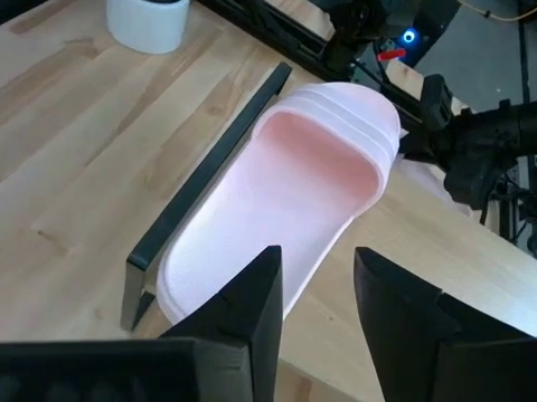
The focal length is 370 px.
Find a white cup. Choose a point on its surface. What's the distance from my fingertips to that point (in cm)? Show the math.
Where the fingertips would meet: at (327, 261), depth ~ 10.9 cm
White cup: at (149, 22), depth ~ 45.0 cm
Ahead = object depth - fingertip depth = 45.0 - 10.9 = 34.1 cm
Right of the fingertips ~ -18.8 cm
Down from the fingertips ~ -23.9 cm
Straight-line distance = sqrt(ahead**2 + right**2 + down**2) = sqrt(34.1**2 + (-18.8)**2 + (-23.9)**2) = 45.7 cm
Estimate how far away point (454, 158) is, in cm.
40.6
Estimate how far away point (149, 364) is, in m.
0.035
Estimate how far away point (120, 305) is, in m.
0.330
